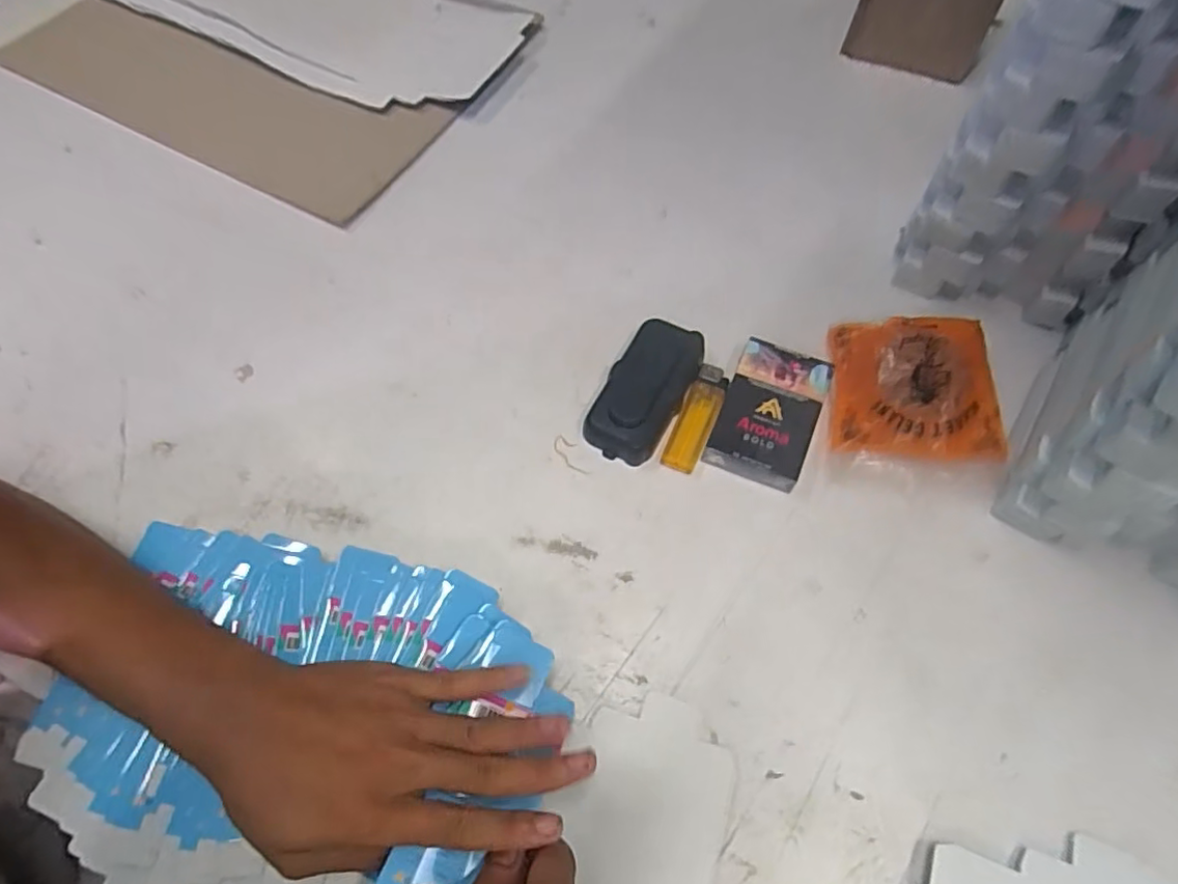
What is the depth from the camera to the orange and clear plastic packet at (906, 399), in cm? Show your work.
Opposite edges: (828, 393), (996, 392)
Actual size across the view ~ 11.1 cm
Size in the image = sqrt((996 - 828)**2 + (393 - 392)**2) = 168 px
Focal length ~ 630 px
Depth = focal length * actual size / size in the image = 630 * 11.1 / 168 = 41.6 cm
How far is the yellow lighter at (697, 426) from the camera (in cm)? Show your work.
Opposite edges: (717, 368), (673, 470)
Actual size across the view ~ 7.6 cm
Size in the image = sqrt((717 - 673)**2 + (470 - 368)**2) = 111 px
Depth = focal length * actual size / size in the image = 630 * 7.6 / 111 = 43.1 cm
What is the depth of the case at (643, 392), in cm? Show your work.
Opposite edges: (680, 326), (605, 457)
Actual size across the view ~ 10.5 cm
Size in the image = sqrt((680 - 605)**2 + (457 - 326)**2) = 151 px
Depth = focal length * actual size / size in the image = 630 * 10.5 / 151 = 43.8 cm
